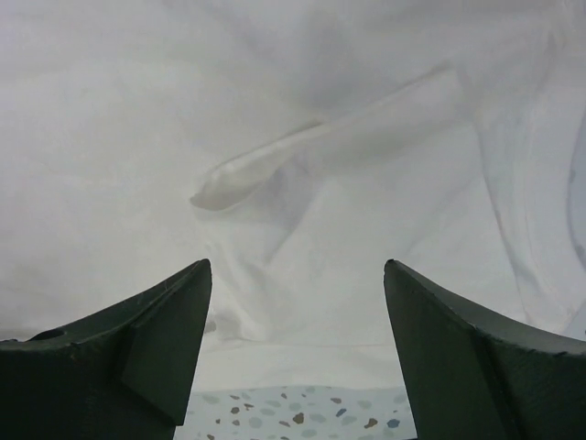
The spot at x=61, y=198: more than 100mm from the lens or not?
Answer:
Yes
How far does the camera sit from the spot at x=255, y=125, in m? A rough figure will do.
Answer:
~0.22m
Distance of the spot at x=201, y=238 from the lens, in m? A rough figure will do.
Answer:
~0.27m
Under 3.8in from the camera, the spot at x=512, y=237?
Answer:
No
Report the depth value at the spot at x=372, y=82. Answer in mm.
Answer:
~201mm
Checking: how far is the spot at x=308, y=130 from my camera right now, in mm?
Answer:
~218mm
